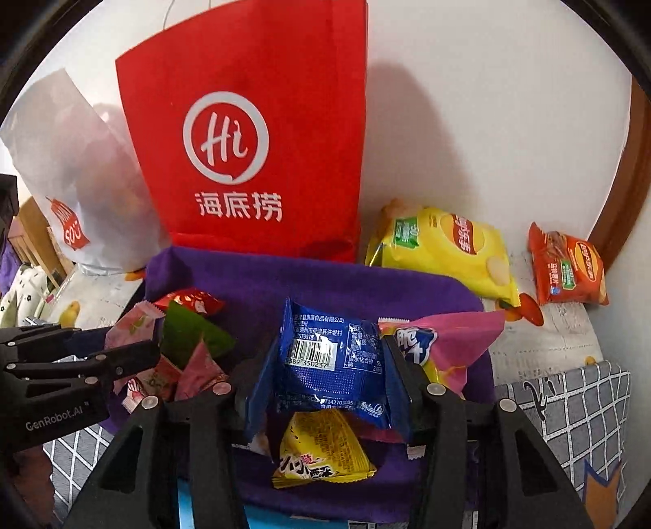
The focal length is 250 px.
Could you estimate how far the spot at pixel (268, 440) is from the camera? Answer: That's 150mm.
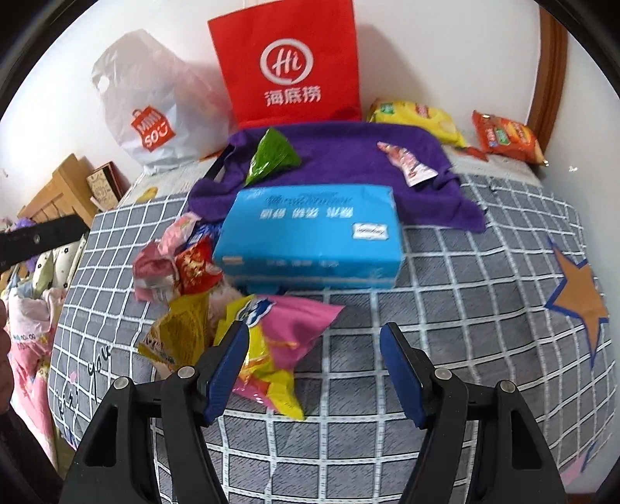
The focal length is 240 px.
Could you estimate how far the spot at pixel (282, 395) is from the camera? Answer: That's 138mm.
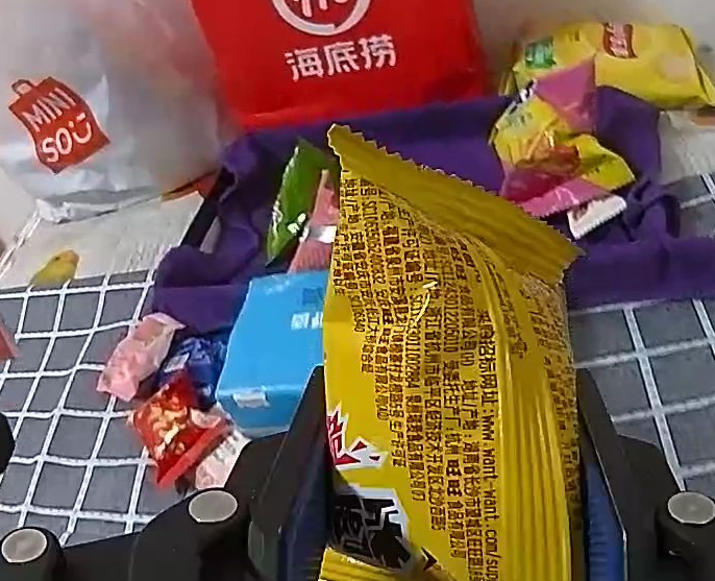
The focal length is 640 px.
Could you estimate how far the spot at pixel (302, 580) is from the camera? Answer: That's 79mm.
